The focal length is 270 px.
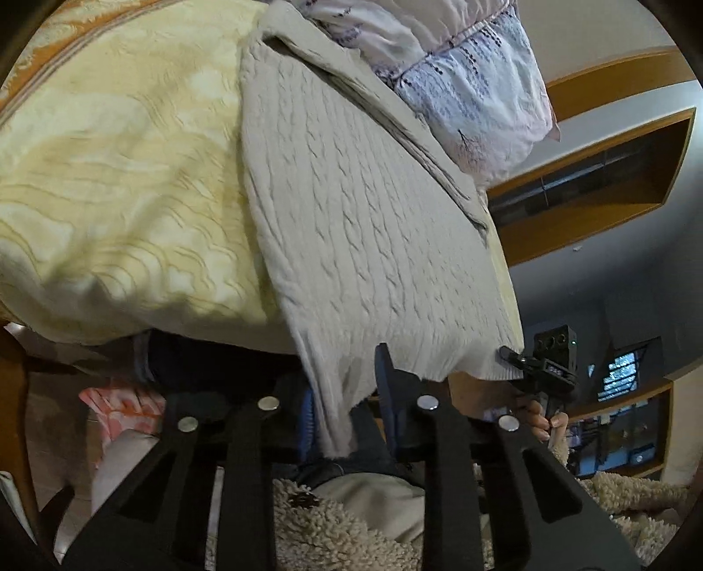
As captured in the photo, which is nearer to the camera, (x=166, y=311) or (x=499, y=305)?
(x=166, y=311)

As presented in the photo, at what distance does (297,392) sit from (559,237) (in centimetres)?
195.5

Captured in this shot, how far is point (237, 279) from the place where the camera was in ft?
0.31

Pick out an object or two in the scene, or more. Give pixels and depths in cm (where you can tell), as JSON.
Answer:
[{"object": "pale printed quilt", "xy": [475, 88], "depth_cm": 37.6}, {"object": "bed", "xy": [119, 176]}, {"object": "grey cable-knit sweater", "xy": [365, 220]}]

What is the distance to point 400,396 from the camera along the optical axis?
0.266 feet

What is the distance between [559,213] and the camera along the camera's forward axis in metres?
1.38

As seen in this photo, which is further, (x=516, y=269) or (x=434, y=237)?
(x=516, y=269)

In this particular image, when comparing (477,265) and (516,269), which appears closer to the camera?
(477,265)

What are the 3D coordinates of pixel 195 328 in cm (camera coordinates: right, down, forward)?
(-6.0, 1.6, 9.2)

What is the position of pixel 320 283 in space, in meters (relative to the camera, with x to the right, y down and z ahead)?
(-0.013, -0.001, 0.119)

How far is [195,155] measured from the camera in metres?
0.09

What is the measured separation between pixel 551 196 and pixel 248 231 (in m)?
1.93

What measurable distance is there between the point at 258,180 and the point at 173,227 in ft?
0.14

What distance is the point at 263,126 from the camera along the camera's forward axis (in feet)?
0.39

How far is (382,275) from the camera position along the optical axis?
15.8 centimetres

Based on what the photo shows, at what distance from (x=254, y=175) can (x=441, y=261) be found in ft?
0.63

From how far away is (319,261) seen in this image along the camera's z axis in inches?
4.83

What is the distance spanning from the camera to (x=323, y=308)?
0.12 meters
